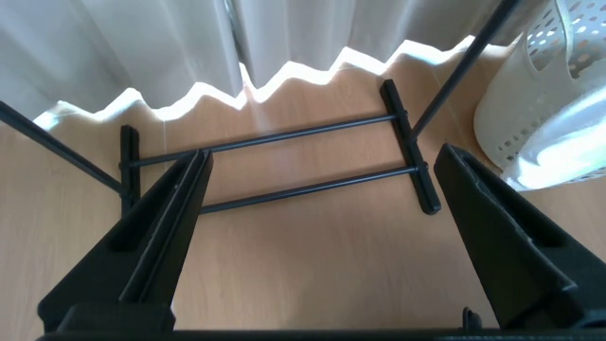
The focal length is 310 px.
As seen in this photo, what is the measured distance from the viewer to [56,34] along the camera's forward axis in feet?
2.06

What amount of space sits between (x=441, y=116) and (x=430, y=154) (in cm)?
13.4

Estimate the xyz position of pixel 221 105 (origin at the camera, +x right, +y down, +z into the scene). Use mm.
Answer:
(-235, -193, 905)

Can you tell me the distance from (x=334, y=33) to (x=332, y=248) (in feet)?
1.79

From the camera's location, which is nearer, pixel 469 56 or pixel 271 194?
pixel 469 56

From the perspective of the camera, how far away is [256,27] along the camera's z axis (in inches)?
27.23

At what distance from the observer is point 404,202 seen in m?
0.80

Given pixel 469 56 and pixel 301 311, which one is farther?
pixel 301 311

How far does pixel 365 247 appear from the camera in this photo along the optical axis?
759 millimetres

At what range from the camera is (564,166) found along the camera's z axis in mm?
564

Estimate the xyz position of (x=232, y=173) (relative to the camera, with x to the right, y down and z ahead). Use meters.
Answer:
(-0.183, 0.007, 0.825)

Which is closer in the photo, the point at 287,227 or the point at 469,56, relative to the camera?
the point at 469,56

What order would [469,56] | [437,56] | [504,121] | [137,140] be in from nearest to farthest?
[469,56]
[504,121]
[137,140]
[437,56]

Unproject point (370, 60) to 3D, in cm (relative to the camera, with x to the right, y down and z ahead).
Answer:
(21.4, -34.3, 95.0)

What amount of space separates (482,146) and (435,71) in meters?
0.28

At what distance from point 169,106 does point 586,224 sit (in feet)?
3.77

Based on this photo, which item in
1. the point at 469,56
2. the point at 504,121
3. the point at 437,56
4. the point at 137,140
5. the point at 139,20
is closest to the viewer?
the point at 469,56

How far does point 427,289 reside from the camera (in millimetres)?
723

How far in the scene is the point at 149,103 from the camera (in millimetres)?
822

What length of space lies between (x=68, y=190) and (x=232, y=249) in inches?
18.45

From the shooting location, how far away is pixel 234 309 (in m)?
0.71

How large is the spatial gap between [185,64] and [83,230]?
489mm

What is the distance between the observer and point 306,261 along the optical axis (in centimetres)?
74.6
